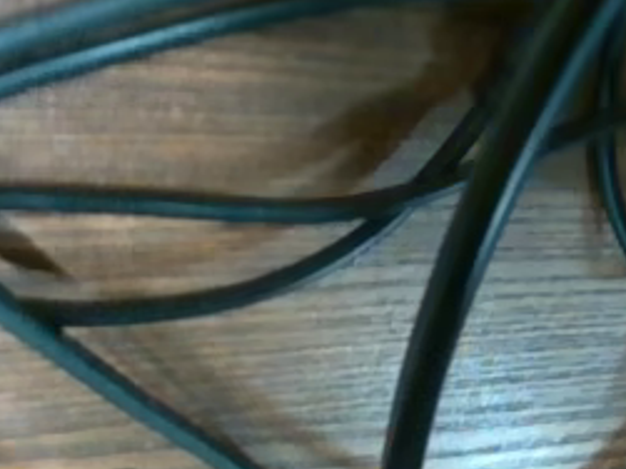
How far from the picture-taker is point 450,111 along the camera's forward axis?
0.119 m

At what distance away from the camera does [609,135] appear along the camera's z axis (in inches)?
5.03

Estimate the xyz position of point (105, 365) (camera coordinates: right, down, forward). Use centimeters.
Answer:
(-2.9, 1.9, 11.5)

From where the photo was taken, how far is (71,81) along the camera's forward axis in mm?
102

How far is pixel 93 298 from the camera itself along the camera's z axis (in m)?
0.113

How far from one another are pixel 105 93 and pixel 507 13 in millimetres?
56

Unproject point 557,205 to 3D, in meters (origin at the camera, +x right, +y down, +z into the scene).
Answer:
(0.040, -0.005, 0.131)

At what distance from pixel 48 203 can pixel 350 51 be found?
0.144 ft

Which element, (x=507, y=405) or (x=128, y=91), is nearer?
(x=128, y=91)

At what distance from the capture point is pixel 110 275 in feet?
0.368

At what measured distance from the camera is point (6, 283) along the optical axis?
0.108 m

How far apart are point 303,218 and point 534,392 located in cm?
6.1

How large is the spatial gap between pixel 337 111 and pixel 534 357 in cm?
6.1

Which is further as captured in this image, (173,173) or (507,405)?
(507,405)

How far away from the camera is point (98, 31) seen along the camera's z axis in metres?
0.100

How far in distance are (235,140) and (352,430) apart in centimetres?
5.4

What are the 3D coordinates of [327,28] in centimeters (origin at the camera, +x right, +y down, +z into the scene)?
(0.2, -2.7, 10.9)

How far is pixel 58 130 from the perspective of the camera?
0.103 meters

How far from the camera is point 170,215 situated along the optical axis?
0.111 m

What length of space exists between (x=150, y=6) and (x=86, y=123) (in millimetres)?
16
